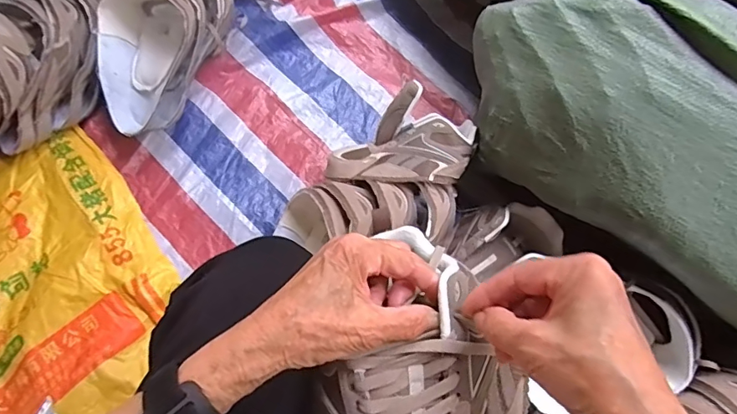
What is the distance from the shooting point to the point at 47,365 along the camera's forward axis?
699 millimetres

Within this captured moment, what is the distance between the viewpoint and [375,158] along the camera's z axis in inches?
29.58

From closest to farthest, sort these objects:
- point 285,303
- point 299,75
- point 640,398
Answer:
point 640,398 → point 285,303 → point 299,75

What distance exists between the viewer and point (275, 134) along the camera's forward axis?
89.3 centimetres

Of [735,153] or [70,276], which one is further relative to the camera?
[70,276]

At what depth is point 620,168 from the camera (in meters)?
0.597

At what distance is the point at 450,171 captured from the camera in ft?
2.383

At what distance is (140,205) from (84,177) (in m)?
0.096

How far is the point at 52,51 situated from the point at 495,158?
0.709 meters

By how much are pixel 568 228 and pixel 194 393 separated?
68.4 centimetres

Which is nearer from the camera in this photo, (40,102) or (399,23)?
(40,102)

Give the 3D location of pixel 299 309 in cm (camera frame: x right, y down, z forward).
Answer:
(-4.1, 6.0, 28.6)

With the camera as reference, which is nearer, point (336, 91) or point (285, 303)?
point (285, 303)

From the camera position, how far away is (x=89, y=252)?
29.77 inches

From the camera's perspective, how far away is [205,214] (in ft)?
2.759

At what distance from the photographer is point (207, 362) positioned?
27.8 centimetres

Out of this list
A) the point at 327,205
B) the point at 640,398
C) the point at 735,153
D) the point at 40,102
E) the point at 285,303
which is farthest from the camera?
the point at 40,102

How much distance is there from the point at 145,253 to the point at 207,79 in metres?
0.345

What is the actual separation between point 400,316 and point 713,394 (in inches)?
23.03

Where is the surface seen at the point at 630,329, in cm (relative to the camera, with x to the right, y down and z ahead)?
(13.1, 6.1, 23.5)

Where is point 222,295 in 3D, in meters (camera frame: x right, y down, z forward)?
(-0.109, 0.066, 0.364)

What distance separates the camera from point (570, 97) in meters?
0.609

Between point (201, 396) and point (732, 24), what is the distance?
2.284 ft
